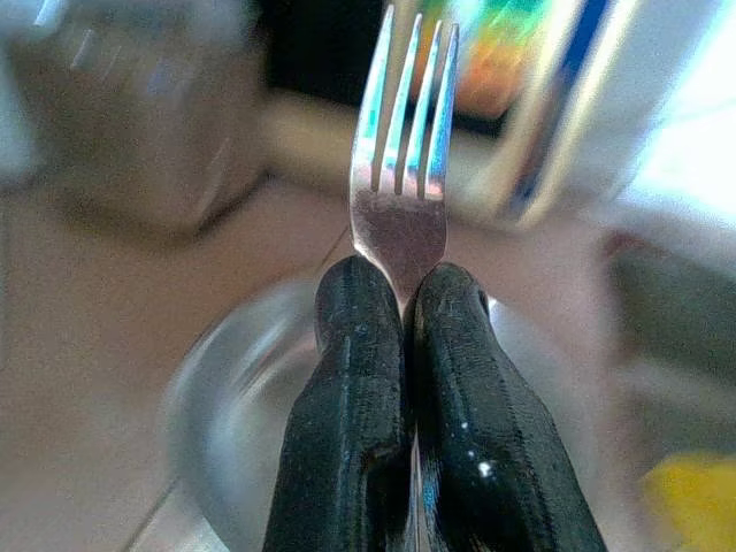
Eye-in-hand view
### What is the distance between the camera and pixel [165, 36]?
224 millimeters, roughly.

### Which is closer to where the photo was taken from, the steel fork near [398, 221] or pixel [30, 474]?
The steel fork near [398, 221] is in front.

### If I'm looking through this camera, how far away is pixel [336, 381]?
Approximately 64 millimeters.

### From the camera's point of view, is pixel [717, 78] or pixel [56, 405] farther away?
Pixel [717, 78] sits farther back.

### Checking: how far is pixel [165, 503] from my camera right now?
I'd say 176 millimeters.

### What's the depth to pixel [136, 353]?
226 millimeters, roughly.

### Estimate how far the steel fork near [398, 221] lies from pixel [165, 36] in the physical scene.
Straight line: 190 millimeters.

